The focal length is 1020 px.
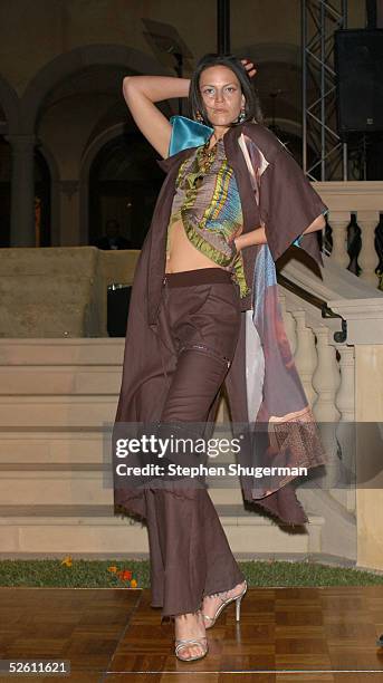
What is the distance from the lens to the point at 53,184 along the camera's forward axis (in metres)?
19.3

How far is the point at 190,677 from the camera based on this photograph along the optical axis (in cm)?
294

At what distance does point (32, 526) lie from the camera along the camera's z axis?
4832mm

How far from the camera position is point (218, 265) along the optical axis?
3279mm

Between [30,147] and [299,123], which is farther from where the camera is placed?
[299,123]

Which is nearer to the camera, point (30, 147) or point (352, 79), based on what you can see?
point (352, 79)

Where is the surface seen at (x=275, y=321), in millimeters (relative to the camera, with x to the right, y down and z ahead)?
(283, -66, 3455)

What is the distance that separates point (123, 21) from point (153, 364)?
1216cm

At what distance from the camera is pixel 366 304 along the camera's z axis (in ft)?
14.5

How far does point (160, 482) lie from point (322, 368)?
2047 mm

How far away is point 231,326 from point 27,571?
183cm

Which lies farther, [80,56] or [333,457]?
[80,56]

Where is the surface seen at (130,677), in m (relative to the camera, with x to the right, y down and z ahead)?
(-0.18, 0.97, 2.95)

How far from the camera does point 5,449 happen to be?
5.58 meters

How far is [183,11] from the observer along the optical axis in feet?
47.4

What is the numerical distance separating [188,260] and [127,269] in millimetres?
5910

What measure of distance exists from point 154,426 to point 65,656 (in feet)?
2.50

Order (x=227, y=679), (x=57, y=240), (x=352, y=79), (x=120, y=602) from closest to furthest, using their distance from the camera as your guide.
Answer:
(x=227, y=679) < (x=120, y=602) < (x=352, y=79) < (x=57, y=240)

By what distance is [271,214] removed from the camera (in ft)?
11.0

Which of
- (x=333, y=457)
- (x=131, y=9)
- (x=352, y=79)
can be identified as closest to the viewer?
(x=333, y=457)

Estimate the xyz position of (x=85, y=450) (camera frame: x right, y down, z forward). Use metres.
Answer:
(-0.57, 0.59, 5.54)

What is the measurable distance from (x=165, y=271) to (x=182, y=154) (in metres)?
0.42

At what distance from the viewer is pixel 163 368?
3367mm
